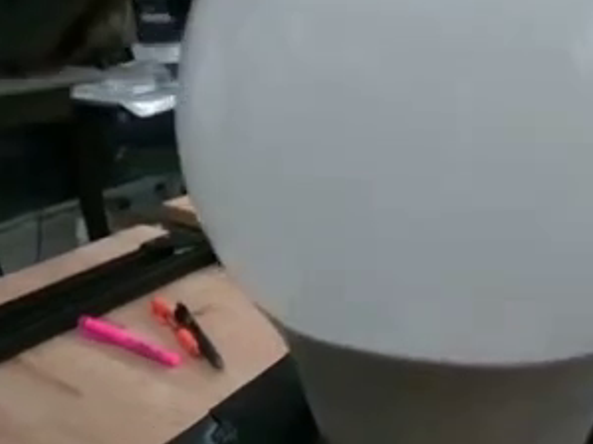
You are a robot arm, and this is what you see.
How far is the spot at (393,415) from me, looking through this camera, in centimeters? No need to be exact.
6 cm.
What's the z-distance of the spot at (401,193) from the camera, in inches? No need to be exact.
2 in.
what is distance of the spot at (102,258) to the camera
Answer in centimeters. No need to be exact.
79 cm.
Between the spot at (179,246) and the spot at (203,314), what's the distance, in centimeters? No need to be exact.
15 cm.
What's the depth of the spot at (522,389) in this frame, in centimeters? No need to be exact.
6 cm.
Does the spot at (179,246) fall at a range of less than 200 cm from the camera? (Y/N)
Y.
